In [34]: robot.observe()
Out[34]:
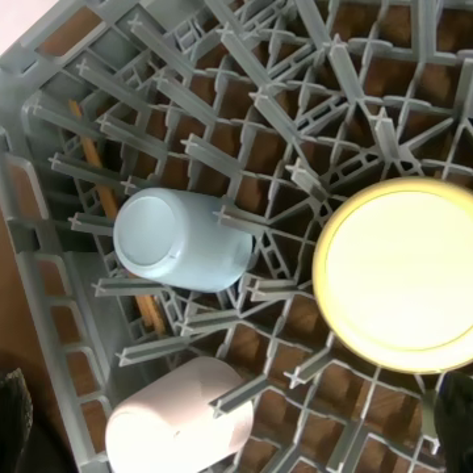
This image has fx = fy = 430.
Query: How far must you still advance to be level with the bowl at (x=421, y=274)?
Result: 11.8 centimeters
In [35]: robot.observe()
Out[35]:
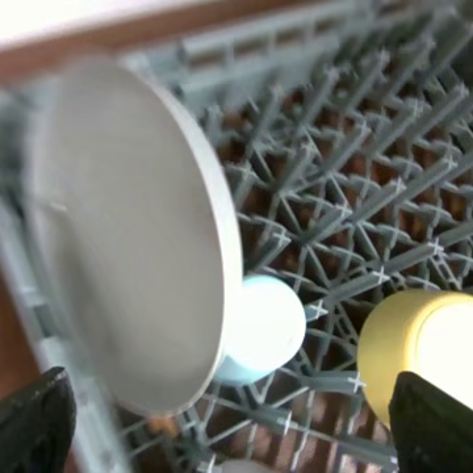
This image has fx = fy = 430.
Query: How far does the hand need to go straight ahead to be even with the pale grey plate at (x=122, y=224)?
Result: 14.1 centimeters
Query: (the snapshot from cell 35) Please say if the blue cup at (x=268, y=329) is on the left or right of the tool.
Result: right
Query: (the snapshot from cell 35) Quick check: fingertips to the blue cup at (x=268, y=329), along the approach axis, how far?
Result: 13.7 centimeters
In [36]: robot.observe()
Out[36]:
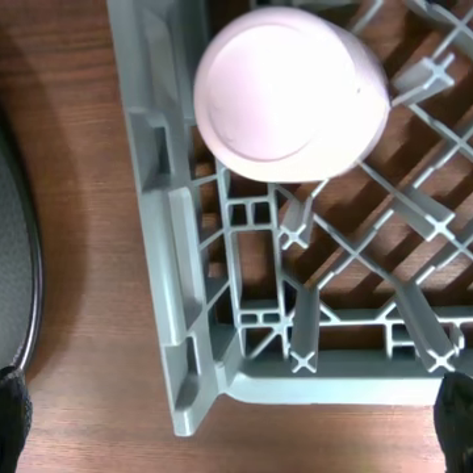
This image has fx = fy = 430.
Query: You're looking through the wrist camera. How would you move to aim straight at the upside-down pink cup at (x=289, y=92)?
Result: right: 2.0 centimeters / up: 5.5 centimeters
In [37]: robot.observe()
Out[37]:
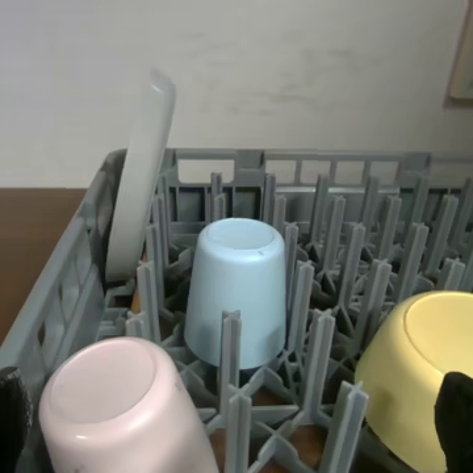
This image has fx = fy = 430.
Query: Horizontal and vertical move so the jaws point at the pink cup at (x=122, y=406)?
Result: left: 4.3 centimeters / down: 6.2 centimeters
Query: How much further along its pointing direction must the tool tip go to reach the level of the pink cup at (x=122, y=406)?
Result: 5.4 centimeters
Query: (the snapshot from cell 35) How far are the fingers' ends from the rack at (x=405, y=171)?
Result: 39.3 centimeters
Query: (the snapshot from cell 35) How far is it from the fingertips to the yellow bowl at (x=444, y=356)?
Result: 24.8 centimeters
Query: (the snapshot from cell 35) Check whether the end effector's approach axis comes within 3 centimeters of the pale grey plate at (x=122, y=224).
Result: nope
